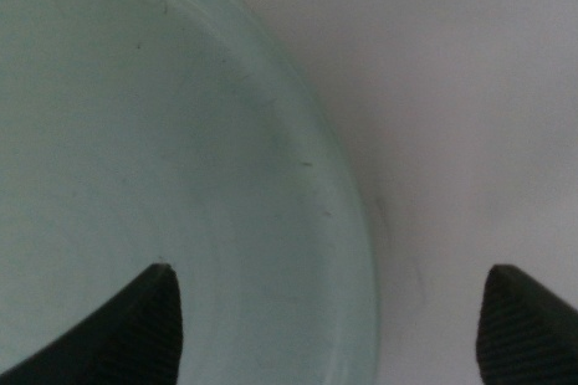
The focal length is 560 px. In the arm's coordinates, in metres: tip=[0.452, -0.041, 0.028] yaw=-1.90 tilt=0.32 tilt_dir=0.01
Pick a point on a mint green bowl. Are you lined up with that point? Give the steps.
Mint green bowl: at (118, 147)
Spot straight below the gripper: (329, 289)
Offset right in the picture: about -0.055 m
Offset up in the picture: about 0.036 m
Picture right, in the arm's axes = (cos(yaw), sin(yaw)) = (cos(-1.90), sin(-1.90)) = (-0.323, -0.946)
Picture up, in the arm's axes = (-sin(yaw), cos(yaw)) = (0.946, -0.323)
Move = offset right * picture right + offset up * picture up = -0.055 * (-0.323, -0.946) + 0.036 * (0.946, -0.323) = (0.052, 0.040) m
Goal = tip + move = (0.452, -0.041) + (0.052, 0.040) = (0.504, -0.001) m
Length of the move = sqrt(0.052^2 + 0.040^2) = 0.066 m
Lined up (within 0.02 m)? 0.066 >= 0.02, so no
